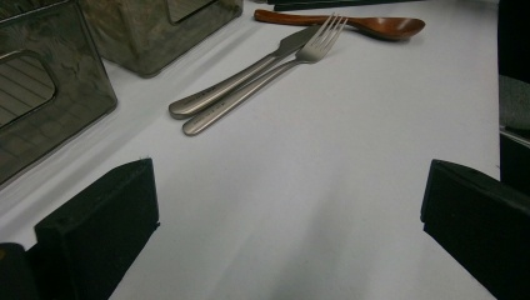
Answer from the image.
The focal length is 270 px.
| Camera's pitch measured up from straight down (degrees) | 38 |
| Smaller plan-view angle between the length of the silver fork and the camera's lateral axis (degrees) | 52 |
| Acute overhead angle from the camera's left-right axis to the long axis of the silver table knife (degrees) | 50 |
